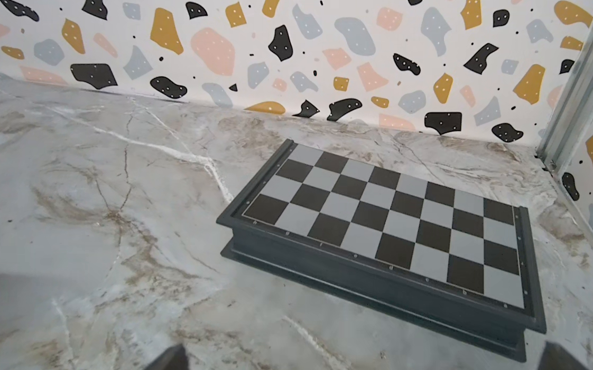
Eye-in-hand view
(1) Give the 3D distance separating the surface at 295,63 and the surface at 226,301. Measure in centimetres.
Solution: 31.4
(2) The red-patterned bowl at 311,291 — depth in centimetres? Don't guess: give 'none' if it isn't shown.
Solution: none
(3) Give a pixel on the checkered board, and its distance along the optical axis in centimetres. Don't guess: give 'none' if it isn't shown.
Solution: 392,226, 28.8 cm
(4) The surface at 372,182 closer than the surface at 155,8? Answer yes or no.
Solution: Yes.
